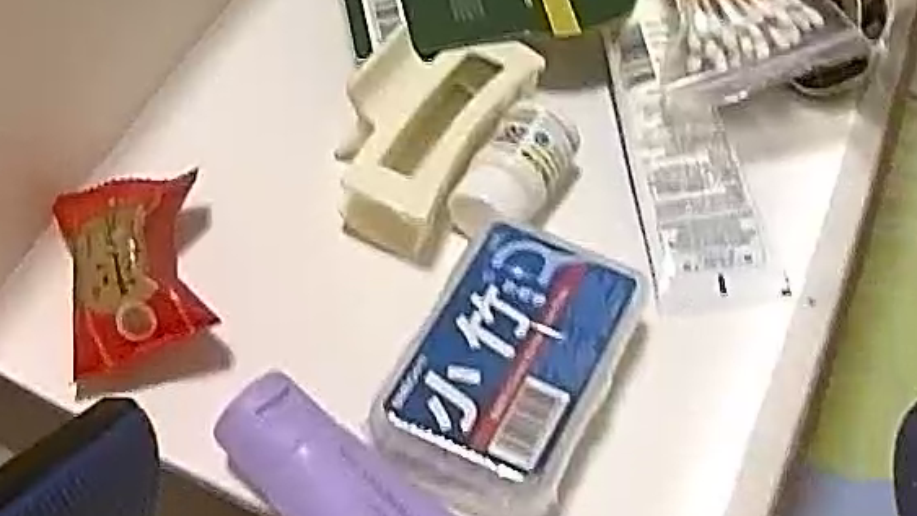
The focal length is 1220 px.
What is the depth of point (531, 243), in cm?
37.2
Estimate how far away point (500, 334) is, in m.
0.349
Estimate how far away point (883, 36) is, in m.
0.452
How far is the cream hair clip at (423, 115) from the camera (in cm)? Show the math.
Real size ≈ 7.6 cm
Edges: (352, 234), (464, 49)
Size in pixels = √((464 − 352)² + (234 − 49)²) = 216 px
Depth = focal length × real size ÷ size in pixels = 1220 × 7.6 ÷ 216 = 42.9 cm
